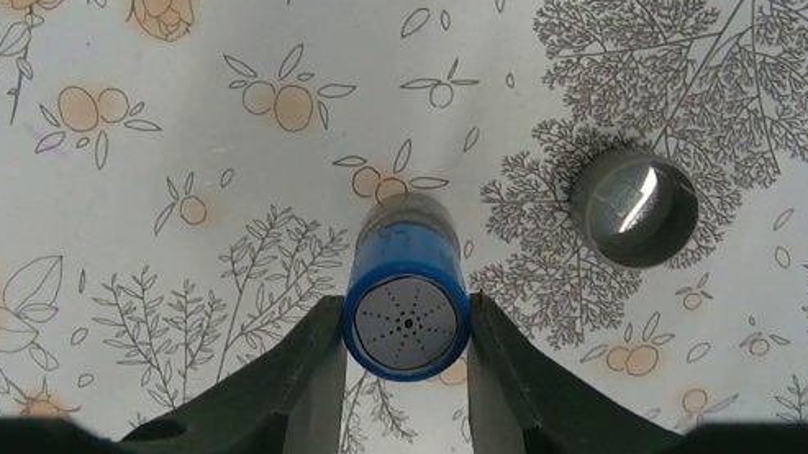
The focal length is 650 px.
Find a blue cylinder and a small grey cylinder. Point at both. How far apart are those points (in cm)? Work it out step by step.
Blue cylinder: at (407, 308), depth ≈ 13.0 cm
Small grey cylinder: at (633, 199), depth ≈ 18.6 cm
Offset in the image plane ≈ 6.9 cm
Depth offset = 18.6 - 13.0 = 5.6 cm
Straight-line distance = sqrt(offset in the image plane^2 + depth offset^2) = sqrt(6.9^2 + 5.6^2) = 8.9 cm
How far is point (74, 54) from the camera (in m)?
0.176
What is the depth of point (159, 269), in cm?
19.5
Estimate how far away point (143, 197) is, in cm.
18.8
